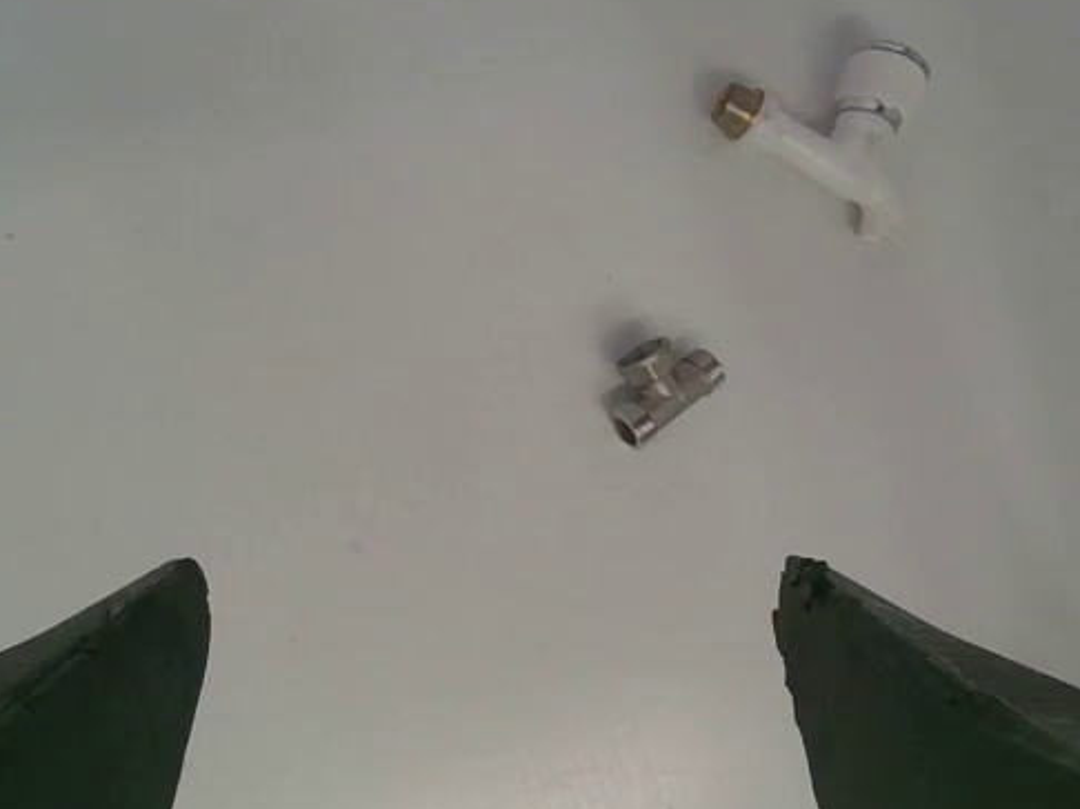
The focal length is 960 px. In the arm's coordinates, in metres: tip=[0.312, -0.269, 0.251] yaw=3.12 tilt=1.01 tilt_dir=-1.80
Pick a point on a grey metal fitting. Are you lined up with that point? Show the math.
Grey metal fitting: at (672, 381)
Going straight down, the gripper lands at: (311, 567)
Gap right in the picture ≈ 0.153 m
Gap up in the picture ≈ 0.079 m
Picture right, in the arm's axes = (cos(yaw), sin(yaw)) = (cos(3.12), sin(3.12)) = (-1.000, 0.022)
Picture up, in the arm's axes = (-sin(yaw), cos(yaw)) = (-0.022, -1.000)
Move = gap right × picture right + gap up × picture up = 0.153 × (-1.000, 0.022) + 0.079 × (-0.022, -1.000) = (-0.155, -0.076) m
New position = tip + move = (0.312, -0.269) + (-0.155, -0.076) = (0.157, -0.345) m
Distance to move = √((-0.155)² + (-0.076)²) = 0.173 m
Lined up (within 0.02 m)? 0.173 ≥ 0.02, so no
